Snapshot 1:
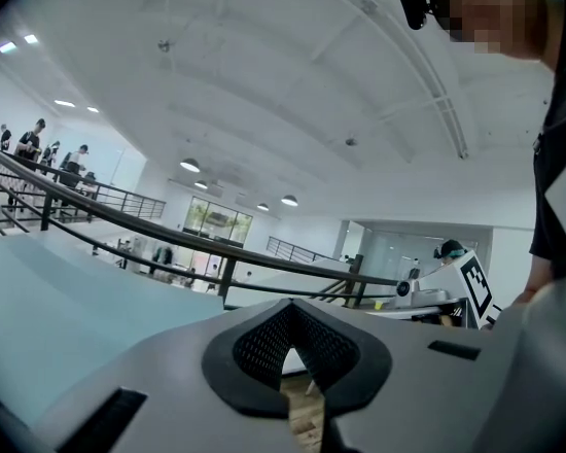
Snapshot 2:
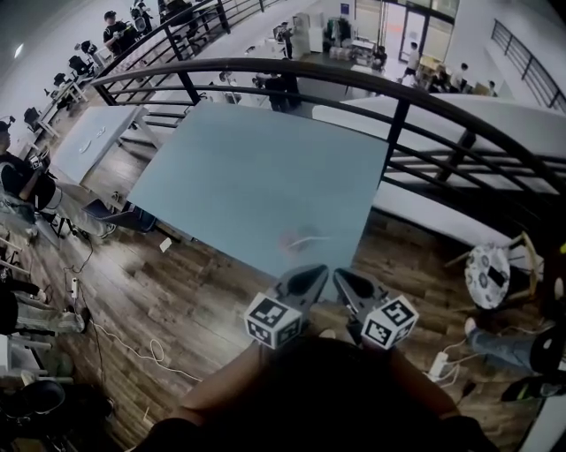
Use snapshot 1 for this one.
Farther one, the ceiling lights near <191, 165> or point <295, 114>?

the ceiling lights near <191, 165>

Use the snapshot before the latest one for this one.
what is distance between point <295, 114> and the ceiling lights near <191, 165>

about 291 centimetres

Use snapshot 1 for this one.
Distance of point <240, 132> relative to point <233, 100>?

about 126 centimetres

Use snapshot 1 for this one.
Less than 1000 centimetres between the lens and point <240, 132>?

yes

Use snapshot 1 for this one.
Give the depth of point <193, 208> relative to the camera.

about 654 centimetres

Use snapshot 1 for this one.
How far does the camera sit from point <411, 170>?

about 273 centimetres

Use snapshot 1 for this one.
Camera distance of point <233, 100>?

about 288 centimetres

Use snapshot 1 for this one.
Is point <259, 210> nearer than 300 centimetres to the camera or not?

no

